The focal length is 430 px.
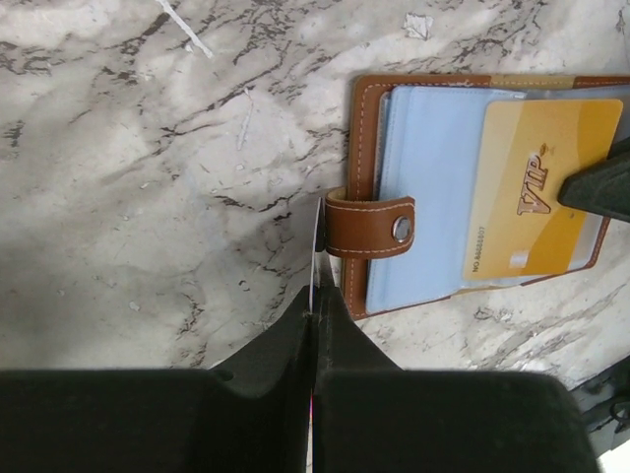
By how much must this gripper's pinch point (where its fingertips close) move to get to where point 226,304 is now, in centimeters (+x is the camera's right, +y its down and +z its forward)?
(-3.6, 0.7, 2.4)

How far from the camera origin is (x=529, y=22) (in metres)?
0.161

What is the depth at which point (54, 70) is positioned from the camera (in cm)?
12.2

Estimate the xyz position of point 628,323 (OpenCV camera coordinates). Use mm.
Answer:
(223, 62, 288)

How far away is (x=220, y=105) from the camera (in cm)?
13.9

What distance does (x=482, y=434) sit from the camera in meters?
0.030

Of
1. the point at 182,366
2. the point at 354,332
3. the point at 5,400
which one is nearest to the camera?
the point at 5,400

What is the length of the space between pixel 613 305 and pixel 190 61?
29.2 cm

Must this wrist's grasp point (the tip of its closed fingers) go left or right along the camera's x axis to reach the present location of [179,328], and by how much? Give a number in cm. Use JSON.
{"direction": "left", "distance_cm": 5.5}

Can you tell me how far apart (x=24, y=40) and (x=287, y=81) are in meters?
0.073

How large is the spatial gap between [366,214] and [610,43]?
5.37 inches

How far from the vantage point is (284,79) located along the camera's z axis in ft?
0.466

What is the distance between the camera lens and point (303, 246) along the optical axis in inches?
6.80

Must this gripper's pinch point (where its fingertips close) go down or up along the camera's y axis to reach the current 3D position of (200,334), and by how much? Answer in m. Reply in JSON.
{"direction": "down", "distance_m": 0.019}

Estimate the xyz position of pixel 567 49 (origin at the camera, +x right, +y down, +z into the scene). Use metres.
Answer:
(0.105, -0.078, 0.172)

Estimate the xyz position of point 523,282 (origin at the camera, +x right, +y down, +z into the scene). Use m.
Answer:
(0.109, 0.024, 0.216)

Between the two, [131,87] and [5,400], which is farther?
[131,87]

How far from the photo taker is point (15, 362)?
0.509 ft

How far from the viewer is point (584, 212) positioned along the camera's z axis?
0.192 meters

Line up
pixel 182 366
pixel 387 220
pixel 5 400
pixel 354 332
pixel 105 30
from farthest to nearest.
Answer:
pixel 182 366, pixel 387 220, pixel 105 30, pixel 354 332, pixel 5 400

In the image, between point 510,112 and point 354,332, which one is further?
point 510,112

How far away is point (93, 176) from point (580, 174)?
0.610 feet

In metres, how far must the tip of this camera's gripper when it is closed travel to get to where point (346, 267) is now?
0.029

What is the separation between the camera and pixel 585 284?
0.248 m

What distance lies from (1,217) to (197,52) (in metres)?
0.077

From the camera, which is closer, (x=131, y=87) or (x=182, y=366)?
(x=131, y=87)

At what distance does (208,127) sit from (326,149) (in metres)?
0.042
